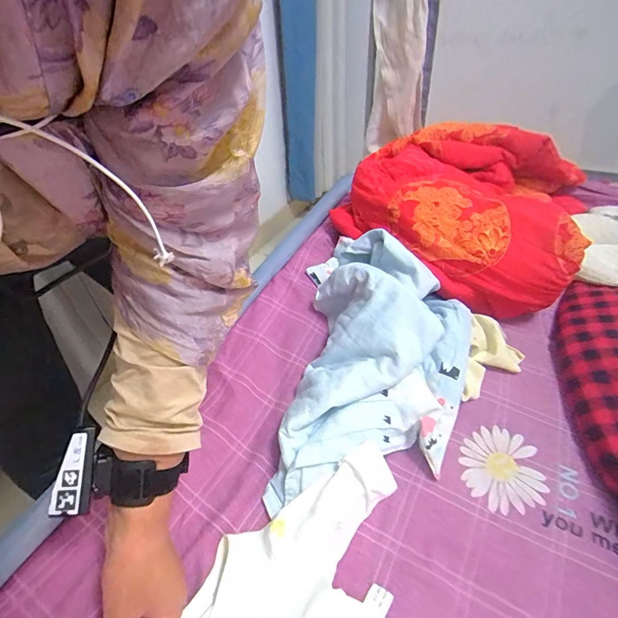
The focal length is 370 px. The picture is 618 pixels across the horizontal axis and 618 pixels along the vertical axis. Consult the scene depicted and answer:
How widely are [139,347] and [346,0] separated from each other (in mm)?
1831

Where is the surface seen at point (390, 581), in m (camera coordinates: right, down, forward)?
(0.082, 0.273, 0.369)

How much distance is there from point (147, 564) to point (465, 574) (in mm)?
307

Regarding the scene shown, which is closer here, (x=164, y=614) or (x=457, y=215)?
(x=164, y=614)

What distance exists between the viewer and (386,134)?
960 millimetres

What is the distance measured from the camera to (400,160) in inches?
30.97

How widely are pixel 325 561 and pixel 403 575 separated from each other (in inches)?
3.17

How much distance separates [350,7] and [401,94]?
97.5 centimetres

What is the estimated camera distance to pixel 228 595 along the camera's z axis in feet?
1.161

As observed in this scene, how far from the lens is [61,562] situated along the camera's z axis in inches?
14.66

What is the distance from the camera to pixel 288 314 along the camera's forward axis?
2.094ft

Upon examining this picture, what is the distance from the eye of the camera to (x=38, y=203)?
0.763 ft

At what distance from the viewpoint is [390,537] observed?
399 millimetres

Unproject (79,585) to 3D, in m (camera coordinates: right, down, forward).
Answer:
(-0.226, 0.272, 0.362)

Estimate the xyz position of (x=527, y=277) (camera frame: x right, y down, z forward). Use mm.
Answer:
(332, -48, 558)

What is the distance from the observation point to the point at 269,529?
394 mm

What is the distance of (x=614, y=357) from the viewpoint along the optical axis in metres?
0.484

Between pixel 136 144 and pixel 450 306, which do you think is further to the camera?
pixel 450 306

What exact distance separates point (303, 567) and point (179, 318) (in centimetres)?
28.0

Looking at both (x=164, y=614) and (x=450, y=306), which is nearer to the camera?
(x=164, y=614)

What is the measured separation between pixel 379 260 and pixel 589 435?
0.358 m

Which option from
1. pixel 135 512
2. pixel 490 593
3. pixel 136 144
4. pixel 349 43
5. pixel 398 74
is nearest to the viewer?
pixel 136 144

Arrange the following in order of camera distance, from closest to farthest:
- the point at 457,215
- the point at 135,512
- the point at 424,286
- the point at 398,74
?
the point at 135,512
the point at 424,286
the point at 457,215
the point at 398,74
